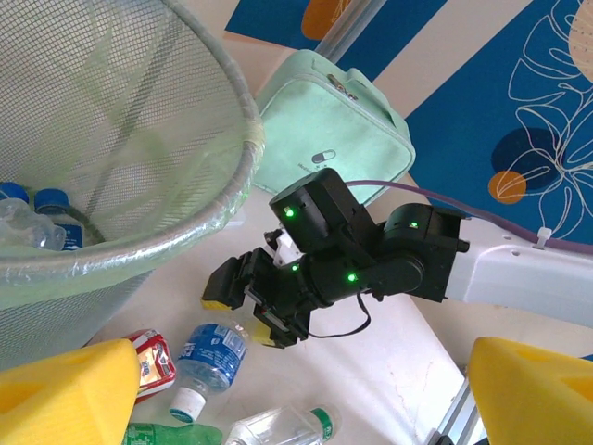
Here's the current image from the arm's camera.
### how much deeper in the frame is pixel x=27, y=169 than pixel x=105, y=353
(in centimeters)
28.8 cm

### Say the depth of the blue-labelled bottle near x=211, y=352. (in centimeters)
36.8 cm

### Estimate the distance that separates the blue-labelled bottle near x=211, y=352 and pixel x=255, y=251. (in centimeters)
11.4 cm

